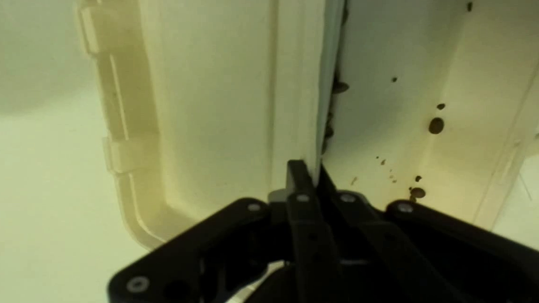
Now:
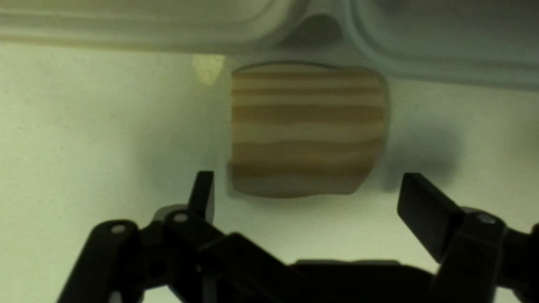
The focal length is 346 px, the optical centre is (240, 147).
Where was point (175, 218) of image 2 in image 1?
on the gripper
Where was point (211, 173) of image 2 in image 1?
on the gripper
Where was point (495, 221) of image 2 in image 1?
on the gripper
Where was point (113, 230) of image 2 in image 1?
on the gripper
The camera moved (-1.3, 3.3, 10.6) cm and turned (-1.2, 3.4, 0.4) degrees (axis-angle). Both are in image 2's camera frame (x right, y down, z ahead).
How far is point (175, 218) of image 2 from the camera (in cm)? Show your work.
In image 1: it moves with the camera, so can't triangulate
Depth ≈ 11.3 cm
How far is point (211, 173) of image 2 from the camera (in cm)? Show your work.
In image 1: it moves with the camera, so can't triangulate
Depth ≈ 15.1 cm
